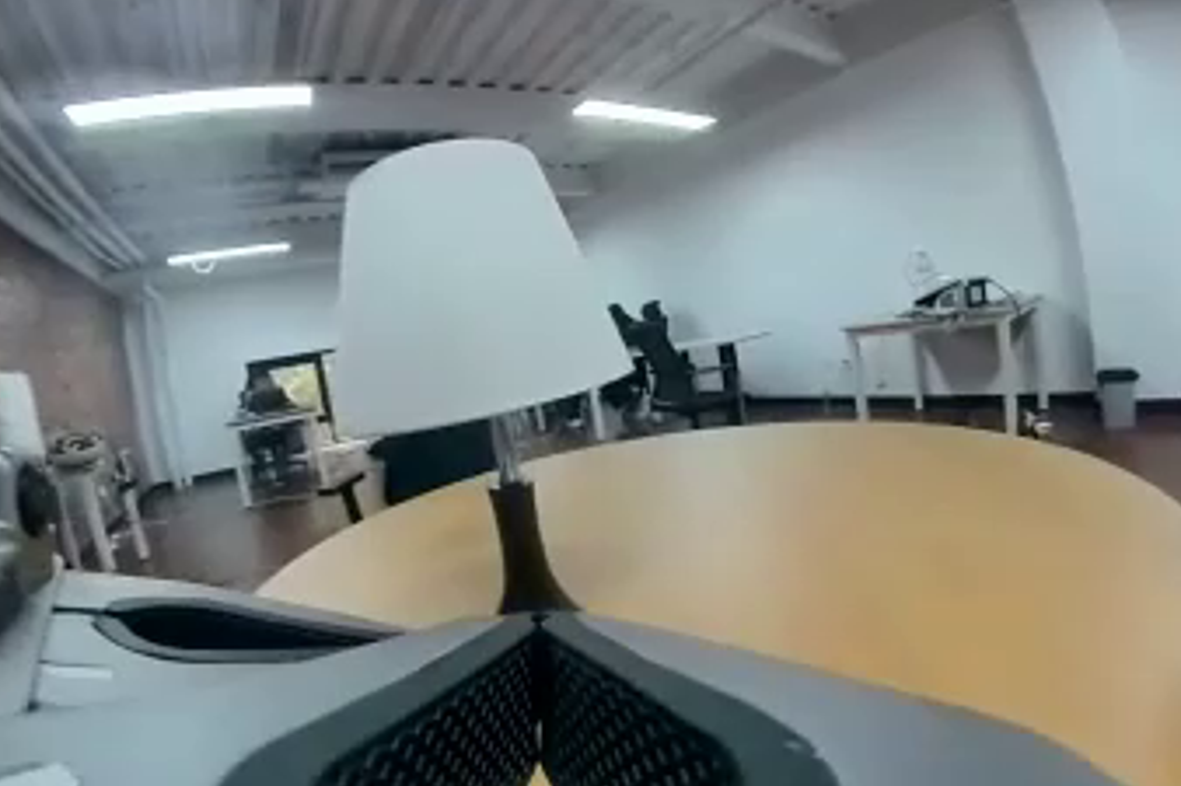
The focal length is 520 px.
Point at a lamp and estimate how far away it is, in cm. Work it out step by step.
Pixel: (466, 291)
Edges: (337, 375), (620, 375)
Size in the image = 620 - 337 = 283 px
Real size ≈ 17.8 cm
Distance = focal length * real size / size in the image = 520 * 17.8 / 283 = 32.7 cm
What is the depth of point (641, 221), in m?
5.489
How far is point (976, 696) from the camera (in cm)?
21.7
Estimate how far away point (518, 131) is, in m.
4.135
